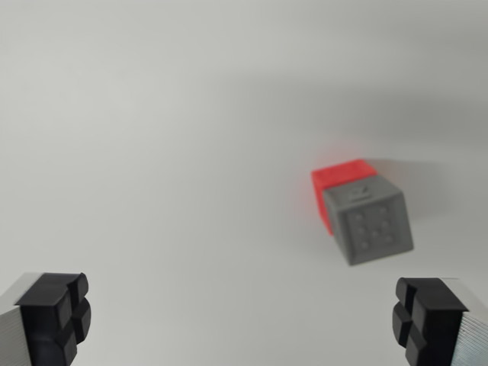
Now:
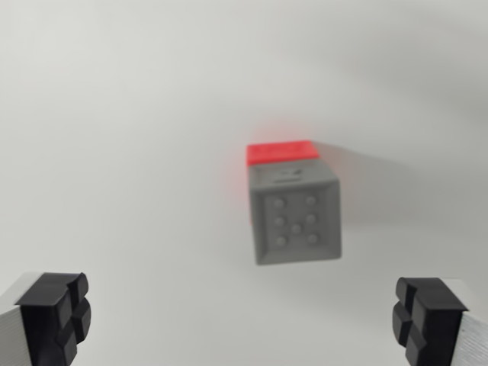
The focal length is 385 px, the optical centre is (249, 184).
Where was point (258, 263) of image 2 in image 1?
[350, 264]
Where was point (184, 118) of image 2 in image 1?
[258, 160]
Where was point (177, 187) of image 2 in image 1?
[261, 215]
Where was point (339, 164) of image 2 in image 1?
[389, 172]
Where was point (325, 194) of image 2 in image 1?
[393, 203]
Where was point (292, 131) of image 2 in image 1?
[346, 154]
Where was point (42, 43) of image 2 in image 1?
[143, 126]
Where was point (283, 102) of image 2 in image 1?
[335, 132]
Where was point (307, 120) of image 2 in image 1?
[357, 143]
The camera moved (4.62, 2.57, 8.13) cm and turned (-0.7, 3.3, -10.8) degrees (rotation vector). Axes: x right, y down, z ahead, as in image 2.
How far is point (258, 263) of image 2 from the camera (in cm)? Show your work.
Match in image 1: (350, 264)
Lens distortion: small
With the camera's turn undone = (350, 264) rotated by (0.7, -3.3, 10.8) degrees = (311, 273)
Disparity in x = 311 - 258 = 53 px
Pixels from centre = 311 - 249 = 62 px
Depth = (focal length * move right - pixels from centre * move ahead) / disparity = (385 * 4.62 - 62 * 8.13) / 53 = (1778.7 - 504.06) / 53 = 1274.64 / 53 = 24.0 cm
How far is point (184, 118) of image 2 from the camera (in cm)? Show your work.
Match in image 1: (258, 160)
Lens distortion: small
With the camera's turn undone = (258, 160) rotated by (0.7, -3.3, 10.8) degrees = (241, 155)
Disparity in x = 241 - 184 = 57 px
Pixels from centre = 241 - 249 = -8 px
Depth = (focal length * move right - pixels from centre * move ahead) / disparity = (385 * 4.62 - (-8) * 8.13) / 57 = (1778.7 - (-65.04)) / 57 = 1843.74 / 57 = 32.3 cm
